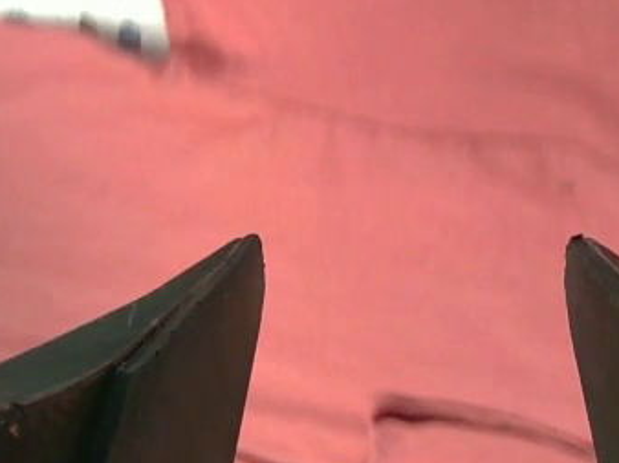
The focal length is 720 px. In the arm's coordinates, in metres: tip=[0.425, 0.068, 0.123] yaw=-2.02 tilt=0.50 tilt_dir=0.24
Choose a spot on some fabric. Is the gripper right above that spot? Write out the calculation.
Fabric: at (460, 55)
Going straight down, the gripper lands at: (525, 69)
Offset right in the image ~ -0.022 m
Offset up in the image ~ 0.003 m
Image right, in the arm's axes = (cos(yaw), sin(yaw)) = (cos(-2.02), sin(-2.02)) = (-0.434, -0.901)
Image up, in the arm's axes = (-sin(yaw), cos(yaw)) = (0.901, -0.434)
Move = offset right * image right + offset up * image up = -0.022 * (-0.434, -0.901) + 0.003 * (0.901, -0.434) = (0.012, 0.019) m
Target = tip + move = (0.425, 0.068) + (0.012, 0.019) = (0.437, 0.087) m
Distance to move = sqrt(0.012**2 + 0.019**2) = 0.022 m
Lined up (within 0.02 m)? 0.022 >= 0.02, so no
